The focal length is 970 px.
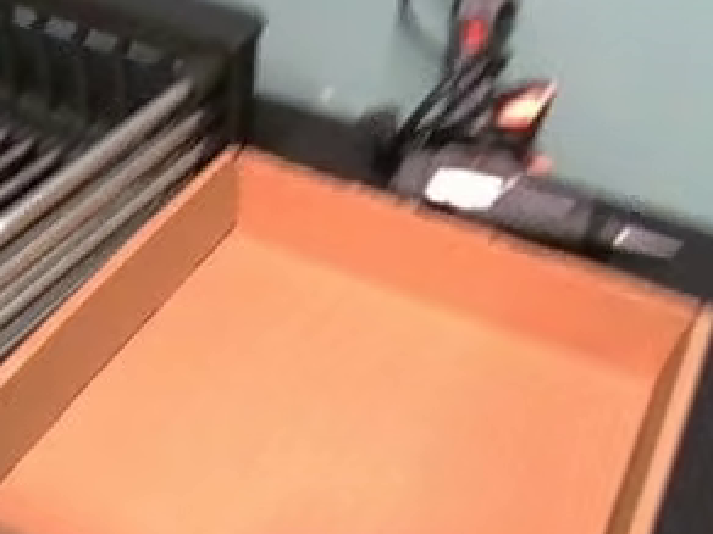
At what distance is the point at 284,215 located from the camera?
41.7 centimetres

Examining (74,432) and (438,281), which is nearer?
(74,432)

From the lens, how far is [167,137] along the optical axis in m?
0.373

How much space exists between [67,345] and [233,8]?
0.161 meters

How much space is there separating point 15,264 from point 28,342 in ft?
0.086

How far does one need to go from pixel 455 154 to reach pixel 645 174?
0.095 meters

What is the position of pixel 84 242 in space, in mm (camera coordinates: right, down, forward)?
(-99, -9, 346)

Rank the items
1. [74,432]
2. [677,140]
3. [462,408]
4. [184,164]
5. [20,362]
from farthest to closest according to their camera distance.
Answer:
1. [677,140]
2. [184,164]
3. [462,408]
4. [74,432]
5. [20,362]

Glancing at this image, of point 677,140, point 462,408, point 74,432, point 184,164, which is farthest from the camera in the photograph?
point 677,140

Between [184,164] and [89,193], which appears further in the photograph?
[184,164]

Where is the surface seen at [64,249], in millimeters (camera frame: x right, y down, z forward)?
(-104, -6, 337)

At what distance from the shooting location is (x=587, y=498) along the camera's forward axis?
0.333m

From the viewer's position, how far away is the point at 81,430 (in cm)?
33.4

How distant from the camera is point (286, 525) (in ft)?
1.020

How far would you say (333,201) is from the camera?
403 millimetres

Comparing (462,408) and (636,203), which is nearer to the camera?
(462,408)

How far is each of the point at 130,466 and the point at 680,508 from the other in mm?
191

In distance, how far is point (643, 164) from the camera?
46.4 centimetres

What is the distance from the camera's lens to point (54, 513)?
0.999 ft

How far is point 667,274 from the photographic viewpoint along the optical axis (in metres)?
0.439

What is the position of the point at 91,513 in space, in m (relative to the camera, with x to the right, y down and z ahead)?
(-0.088, 0.082, 0.306)

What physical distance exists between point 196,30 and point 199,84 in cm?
2.8
